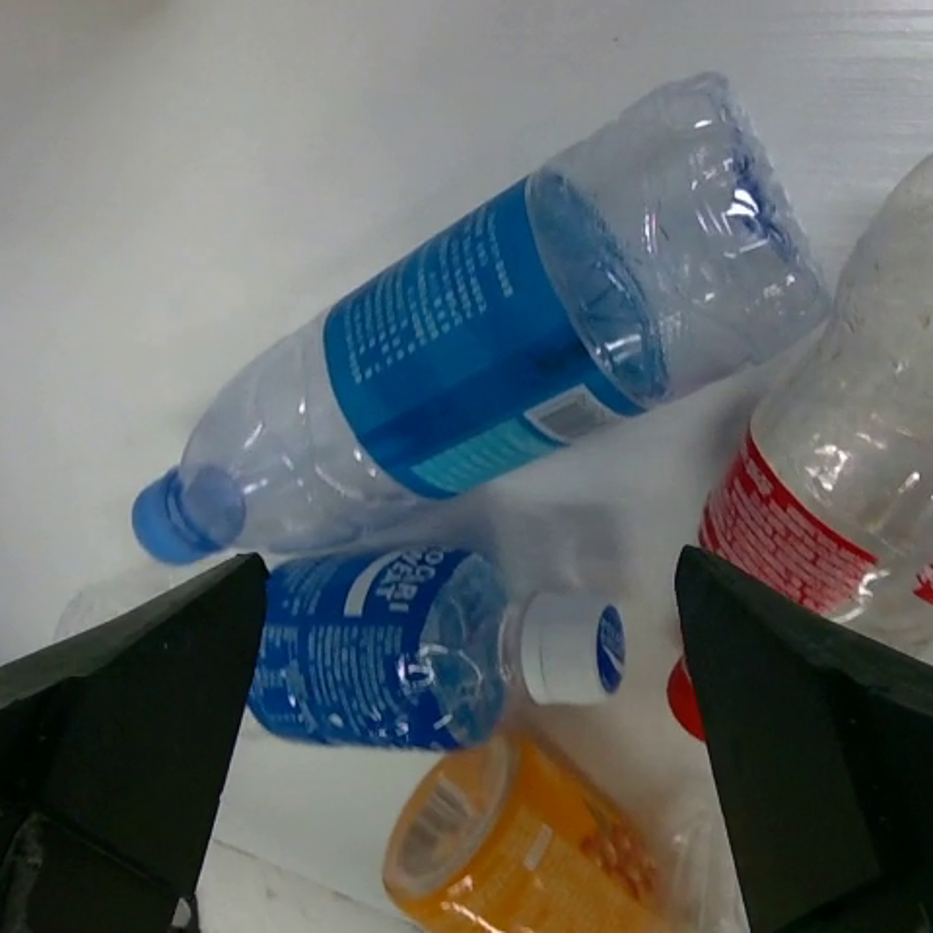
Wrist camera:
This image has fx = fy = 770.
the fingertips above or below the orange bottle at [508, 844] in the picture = above
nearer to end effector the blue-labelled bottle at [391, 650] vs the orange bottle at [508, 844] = the blue-labelled bottle
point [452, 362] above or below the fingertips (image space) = above
